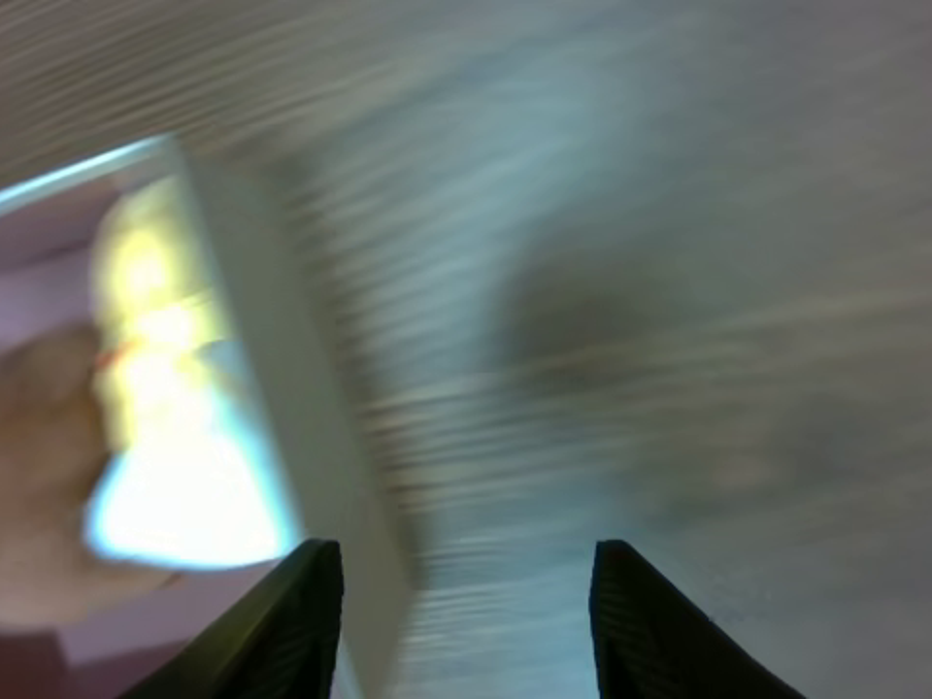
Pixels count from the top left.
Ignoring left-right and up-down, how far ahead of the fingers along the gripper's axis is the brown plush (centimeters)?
10.3 cm
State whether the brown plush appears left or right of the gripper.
left
